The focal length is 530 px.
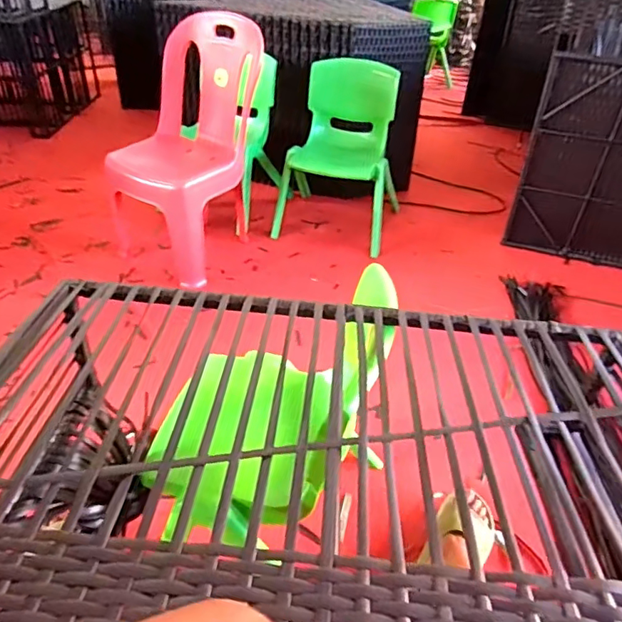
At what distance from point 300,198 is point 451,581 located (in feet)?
5.626

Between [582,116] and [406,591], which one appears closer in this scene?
[406,591]

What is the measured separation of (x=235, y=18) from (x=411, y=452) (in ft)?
4.056

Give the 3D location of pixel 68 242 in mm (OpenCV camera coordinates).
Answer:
(-784, -223, 1702)

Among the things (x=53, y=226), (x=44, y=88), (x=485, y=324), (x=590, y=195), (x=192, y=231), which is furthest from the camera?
(x=44, y=88)

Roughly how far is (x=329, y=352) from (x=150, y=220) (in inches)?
33.91

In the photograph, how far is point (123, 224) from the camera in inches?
62.51

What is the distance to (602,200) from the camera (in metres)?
1.578

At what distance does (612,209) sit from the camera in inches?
62.26

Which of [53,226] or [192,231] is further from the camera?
[53,226]

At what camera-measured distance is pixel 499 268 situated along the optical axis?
1610 mm

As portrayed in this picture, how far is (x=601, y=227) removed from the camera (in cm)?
161.2

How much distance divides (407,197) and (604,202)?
753 mm

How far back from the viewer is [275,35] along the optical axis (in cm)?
173.9

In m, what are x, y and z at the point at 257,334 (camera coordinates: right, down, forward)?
(-0.108, 0.047, 1.059)

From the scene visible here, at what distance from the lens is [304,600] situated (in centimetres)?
34.9

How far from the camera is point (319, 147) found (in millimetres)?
1732

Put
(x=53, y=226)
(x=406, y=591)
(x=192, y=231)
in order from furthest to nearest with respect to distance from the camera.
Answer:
(x=53, y=226)
(x=192, y=231)
(x=406, y=591)

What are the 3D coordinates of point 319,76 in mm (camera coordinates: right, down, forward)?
(29, -754, 1674)

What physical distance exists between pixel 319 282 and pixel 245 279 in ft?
0.722

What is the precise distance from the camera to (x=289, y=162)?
5.394 ft

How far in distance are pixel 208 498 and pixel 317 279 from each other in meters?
0.910

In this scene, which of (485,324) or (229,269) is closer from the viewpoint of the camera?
(485,324)
